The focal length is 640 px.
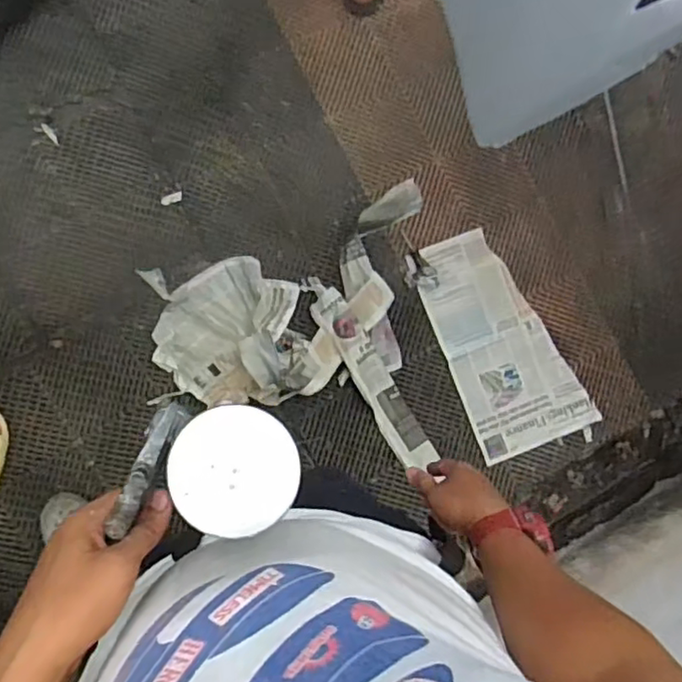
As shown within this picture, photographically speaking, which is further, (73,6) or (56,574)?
(73,6)

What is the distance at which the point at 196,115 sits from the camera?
1523 millimetres

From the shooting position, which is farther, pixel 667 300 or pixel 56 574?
pixel 667 300

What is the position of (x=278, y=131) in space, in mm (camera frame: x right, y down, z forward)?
(-155, -504, 1546)

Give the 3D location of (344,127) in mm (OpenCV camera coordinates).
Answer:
(3, -513, 1558)

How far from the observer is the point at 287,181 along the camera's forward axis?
1528 mm

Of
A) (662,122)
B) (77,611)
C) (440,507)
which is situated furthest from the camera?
(662,122)

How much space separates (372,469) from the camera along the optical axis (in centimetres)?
148.6

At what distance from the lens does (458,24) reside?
1.200 meters

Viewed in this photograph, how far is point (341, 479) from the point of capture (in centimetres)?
83.6

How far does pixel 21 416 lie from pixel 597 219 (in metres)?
1.483

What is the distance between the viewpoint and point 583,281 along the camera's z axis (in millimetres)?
1651

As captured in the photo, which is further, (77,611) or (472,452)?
(472,452)

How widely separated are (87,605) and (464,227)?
1373 millimetres

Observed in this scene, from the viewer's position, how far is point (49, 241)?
1395mm

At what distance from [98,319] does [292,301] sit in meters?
0.439

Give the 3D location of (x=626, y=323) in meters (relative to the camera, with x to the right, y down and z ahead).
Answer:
(0.752, -0.045, 1.740)

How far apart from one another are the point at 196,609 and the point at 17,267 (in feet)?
4.052

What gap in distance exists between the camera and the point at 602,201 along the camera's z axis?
1.676 meters

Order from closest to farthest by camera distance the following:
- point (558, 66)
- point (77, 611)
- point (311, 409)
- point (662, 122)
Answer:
point (77, 611) < point (558, 66) < point (311, 409) < point (662, 122)

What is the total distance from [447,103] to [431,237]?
0.344m

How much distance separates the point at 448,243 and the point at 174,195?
2.173ft

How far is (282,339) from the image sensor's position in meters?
1.419
